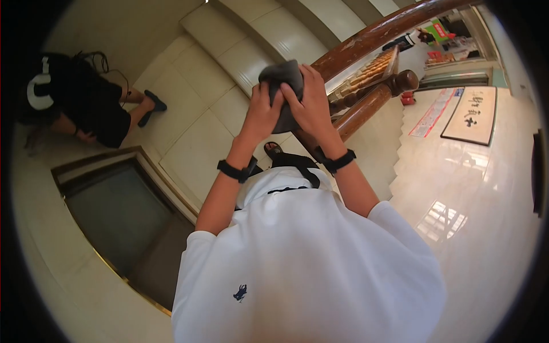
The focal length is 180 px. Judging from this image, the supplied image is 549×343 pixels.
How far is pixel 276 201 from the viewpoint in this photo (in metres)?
0.384

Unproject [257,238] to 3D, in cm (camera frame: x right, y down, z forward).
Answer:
(-3.6, 11.9, 30.6)

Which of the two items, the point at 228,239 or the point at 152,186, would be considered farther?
the point at 152,186

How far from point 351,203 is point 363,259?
0.170m

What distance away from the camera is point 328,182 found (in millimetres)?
500

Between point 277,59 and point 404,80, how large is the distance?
758 millimetres

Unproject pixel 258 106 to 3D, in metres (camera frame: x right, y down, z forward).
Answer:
(-0.039, -0.136, 0.342)

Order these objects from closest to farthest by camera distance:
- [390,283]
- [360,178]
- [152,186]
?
[390,283], [360,178], [152,186]

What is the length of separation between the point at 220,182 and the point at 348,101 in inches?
38.04

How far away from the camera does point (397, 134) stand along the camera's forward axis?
75.61 inches

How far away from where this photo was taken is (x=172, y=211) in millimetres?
1207

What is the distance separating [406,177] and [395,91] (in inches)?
55.14

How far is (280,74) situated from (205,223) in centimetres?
33.4

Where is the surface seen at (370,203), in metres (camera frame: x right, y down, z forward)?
(0.208, 0.068, 0.350)

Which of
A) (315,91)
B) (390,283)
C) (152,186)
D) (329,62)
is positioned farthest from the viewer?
(152,186)

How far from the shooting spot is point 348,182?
35.6 centimetres

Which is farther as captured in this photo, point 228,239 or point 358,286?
point 228,239

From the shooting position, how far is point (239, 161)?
14.07 inches

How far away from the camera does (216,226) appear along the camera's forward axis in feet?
1.121

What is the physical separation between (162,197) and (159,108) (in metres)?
0.728

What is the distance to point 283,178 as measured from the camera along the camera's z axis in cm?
48.2

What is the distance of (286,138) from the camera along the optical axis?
136.6 cm
